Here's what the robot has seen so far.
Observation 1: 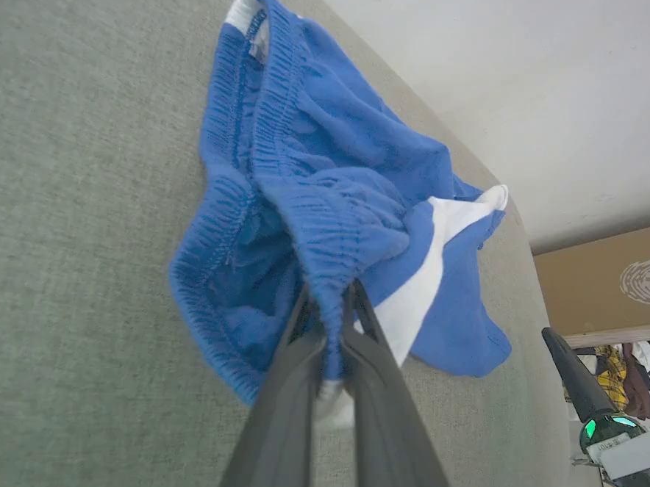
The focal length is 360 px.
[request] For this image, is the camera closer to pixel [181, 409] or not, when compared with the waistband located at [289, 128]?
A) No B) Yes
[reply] B
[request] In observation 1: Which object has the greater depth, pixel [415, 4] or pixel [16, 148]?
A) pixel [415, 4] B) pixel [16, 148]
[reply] A
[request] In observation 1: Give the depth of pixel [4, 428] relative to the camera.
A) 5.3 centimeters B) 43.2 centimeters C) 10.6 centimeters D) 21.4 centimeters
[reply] C
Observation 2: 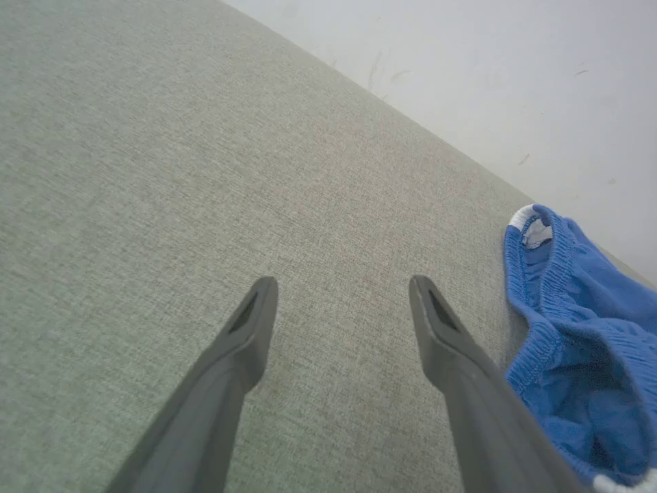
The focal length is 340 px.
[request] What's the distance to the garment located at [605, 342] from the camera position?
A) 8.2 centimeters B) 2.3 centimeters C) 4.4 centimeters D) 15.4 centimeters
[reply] D
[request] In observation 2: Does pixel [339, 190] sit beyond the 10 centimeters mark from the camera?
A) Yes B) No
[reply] A
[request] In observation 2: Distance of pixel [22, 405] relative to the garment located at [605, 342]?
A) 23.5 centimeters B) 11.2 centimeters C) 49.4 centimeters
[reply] A
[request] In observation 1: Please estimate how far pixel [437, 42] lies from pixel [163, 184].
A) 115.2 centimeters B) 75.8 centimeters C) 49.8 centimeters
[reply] C
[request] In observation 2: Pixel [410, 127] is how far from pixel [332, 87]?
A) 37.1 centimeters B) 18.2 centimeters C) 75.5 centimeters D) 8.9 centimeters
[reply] D
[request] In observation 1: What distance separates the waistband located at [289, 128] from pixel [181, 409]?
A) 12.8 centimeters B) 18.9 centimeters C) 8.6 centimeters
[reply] A
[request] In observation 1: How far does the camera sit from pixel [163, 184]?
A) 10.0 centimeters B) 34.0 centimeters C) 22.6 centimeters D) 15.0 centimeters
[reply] D
